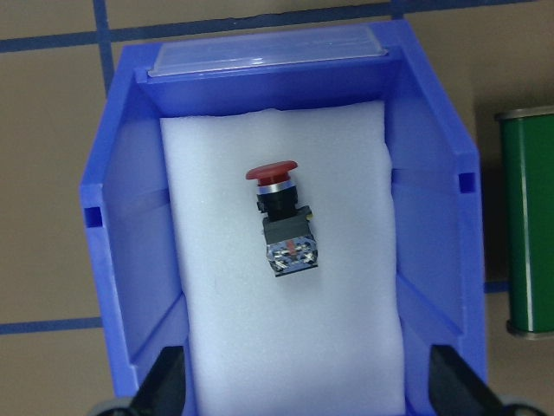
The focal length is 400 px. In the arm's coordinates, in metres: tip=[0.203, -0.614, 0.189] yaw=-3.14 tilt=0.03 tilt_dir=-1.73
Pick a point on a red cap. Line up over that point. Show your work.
Red cap: at (270, 173)
Where the gripper would land: (297, 275)
Offset right in the picture ≈ -0.017 m
Offset up in the picture ≈ 0.073 m
Picture right, in the arm's axes = (cos(yaw), sin(yaw)) = (cos(-3.14), sin(-3.14)) = (-1.000, -0.002)
Picture up, in the arm's axes = (-sin(yaw), cos(yaw)) = (0.002, -1.000)
Move = offset right × picture right + offset up × picture up = -0.017 × (-1.000, -0.002) + 0.073 × (0.002, -1.000) = (0.017, -0.073) m
New position = tip + move = (0.203, -0.614) + (0.017, -0.073) = (0.220, -0.687) m
Length of the move = √(0.017² + (-0.073)²) = 0.075 m
Already lined up (within 0.02 m)? 0.075 ≥ 0.02, so no
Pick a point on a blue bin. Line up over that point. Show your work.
Blue bin: at (434, 153)
Where the gripper would land: (297, 275)
Offset right in the picture ≈ 0.076 m
Offset up in the picture ≈ 0.082 m
Picture right, in the arm's axes = (cos(yaw), sin(yaw)) = (cos(-3.14), sin(-3.14)) = (-1.000, -0.002)
Picture up, in the arm's axes = (-sin(yaw), cos(yaw)) = (0.002, -1.000)
Move = offset right × picture right + offset up × picture up = 0.076 × (-1.000, -0.002) + 0.082 × (0.002, -1.000) = (-0.076, -0.082) m
New position = tip + move = (0.203, -0.614) + (-0.076, -0.082) = (0.127, -0.696) m
Length of the move = √((-0.076)² + (-0.082)²) = 0.112 m
Already lined up (within 0.02 m)? 0.112 ≥ 0.02, so no
